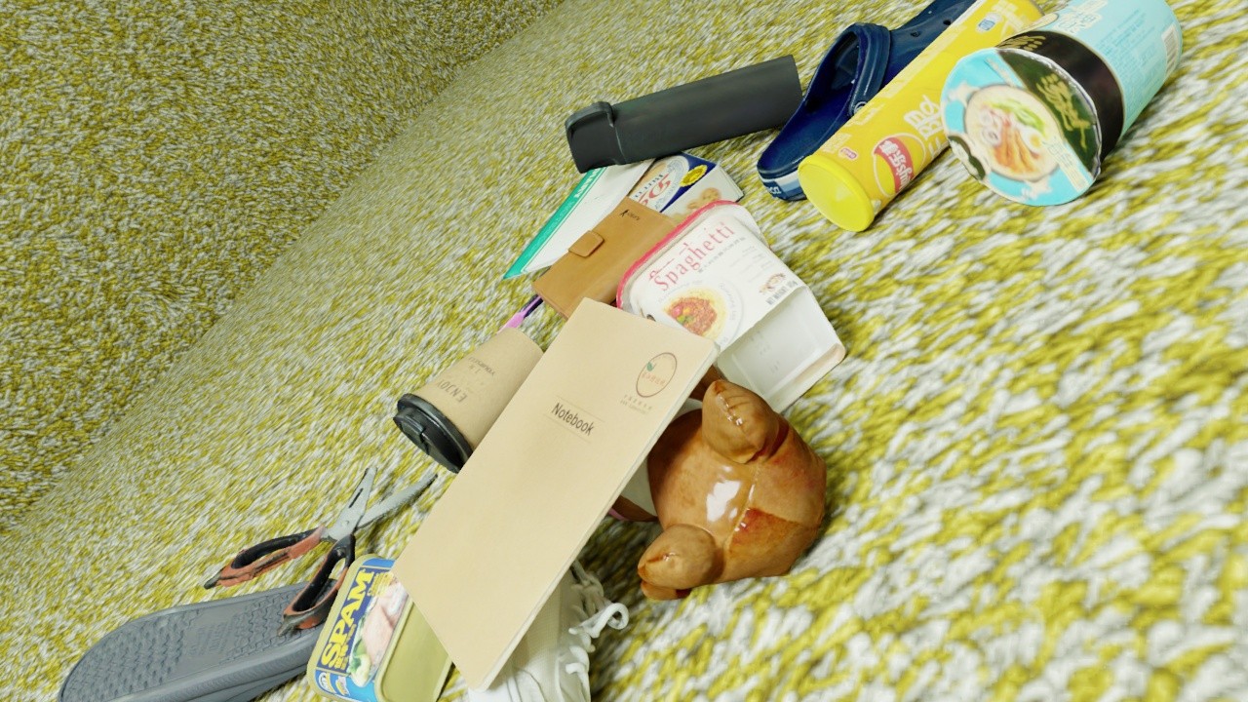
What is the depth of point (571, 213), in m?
0.999
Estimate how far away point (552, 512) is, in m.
0.496
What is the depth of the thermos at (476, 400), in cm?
82.0
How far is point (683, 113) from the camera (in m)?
0.890
